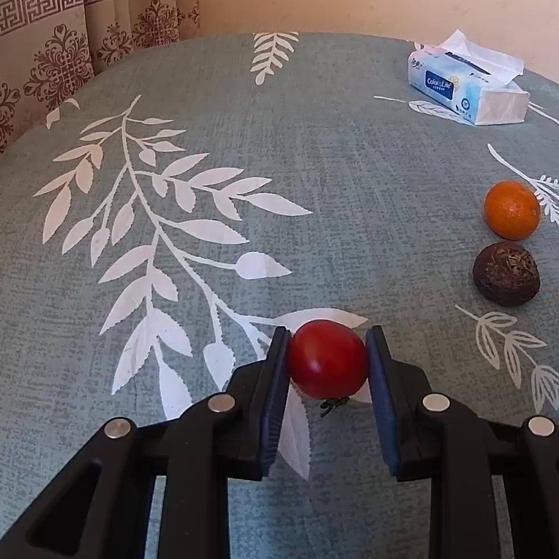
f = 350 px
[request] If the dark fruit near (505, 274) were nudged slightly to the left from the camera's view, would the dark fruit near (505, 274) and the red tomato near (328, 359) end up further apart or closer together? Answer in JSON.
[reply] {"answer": "closer together"}
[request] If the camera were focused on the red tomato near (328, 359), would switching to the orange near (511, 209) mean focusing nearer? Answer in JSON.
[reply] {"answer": "no"}
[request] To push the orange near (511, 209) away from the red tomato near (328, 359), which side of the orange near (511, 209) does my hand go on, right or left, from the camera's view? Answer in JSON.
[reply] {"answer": "left"}
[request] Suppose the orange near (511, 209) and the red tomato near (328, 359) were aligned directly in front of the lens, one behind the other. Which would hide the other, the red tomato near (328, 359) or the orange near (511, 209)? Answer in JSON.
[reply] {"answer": "the red tomato"}
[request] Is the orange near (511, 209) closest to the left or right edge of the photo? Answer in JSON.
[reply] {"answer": "right"}
